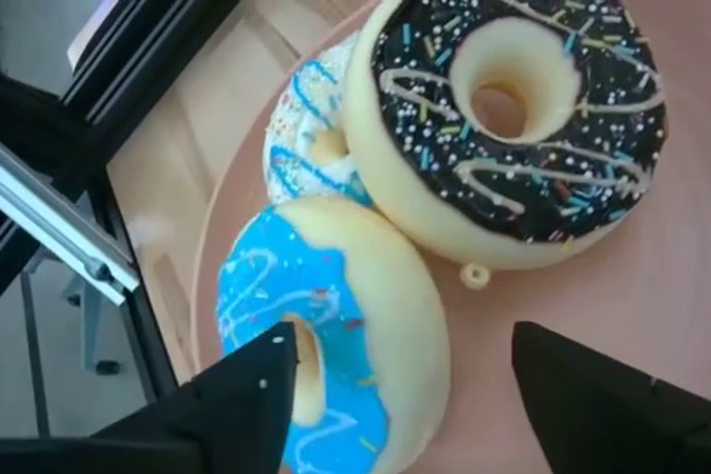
### how far is the hand from the pink plate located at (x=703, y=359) at the finger tips
[inches] Answer in a sentence.
The distance separating the pink plate from the fingertips is 2.7 inches.

### right shift needed to reach the blue donut? Yes or no?
no

